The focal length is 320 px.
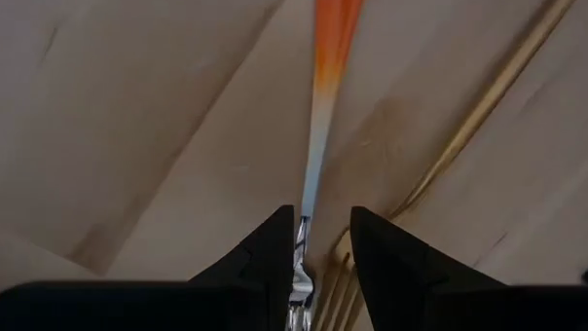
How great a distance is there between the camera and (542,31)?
0.12 meters

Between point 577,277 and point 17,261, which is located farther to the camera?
point 577,277

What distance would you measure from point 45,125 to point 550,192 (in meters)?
0.21

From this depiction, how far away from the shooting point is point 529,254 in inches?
5.98

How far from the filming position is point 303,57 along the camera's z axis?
11.1 centimetres

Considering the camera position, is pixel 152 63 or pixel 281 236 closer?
pixel 281 236

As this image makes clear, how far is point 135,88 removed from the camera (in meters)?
0.11

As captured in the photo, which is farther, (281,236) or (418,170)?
(418,170)

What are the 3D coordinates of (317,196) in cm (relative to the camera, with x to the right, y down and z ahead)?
(0.9, 1.2, 12.5)

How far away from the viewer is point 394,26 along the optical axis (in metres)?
0.11

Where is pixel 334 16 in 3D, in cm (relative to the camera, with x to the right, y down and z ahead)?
(1.4, -5.0, 10.5)

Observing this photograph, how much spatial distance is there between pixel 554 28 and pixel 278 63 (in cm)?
10.8

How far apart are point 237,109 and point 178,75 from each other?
0.073ft

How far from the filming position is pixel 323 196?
0.13 meters

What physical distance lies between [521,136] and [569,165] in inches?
1.23

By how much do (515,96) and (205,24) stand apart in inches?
4.82

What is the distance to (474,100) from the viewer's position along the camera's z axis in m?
0.12

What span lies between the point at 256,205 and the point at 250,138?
2.7 cm

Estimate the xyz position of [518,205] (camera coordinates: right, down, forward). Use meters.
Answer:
(0.103, 0.019, 0.142)

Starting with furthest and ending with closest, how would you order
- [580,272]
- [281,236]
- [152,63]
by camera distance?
[580,272] > [152,63] > [281,236]

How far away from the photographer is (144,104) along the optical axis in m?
0.11

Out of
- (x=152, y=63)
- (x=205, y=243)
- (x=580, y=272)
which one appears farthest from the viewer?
(x=580, y=272)

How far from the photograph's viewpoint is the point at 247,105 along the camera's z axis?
112 mm
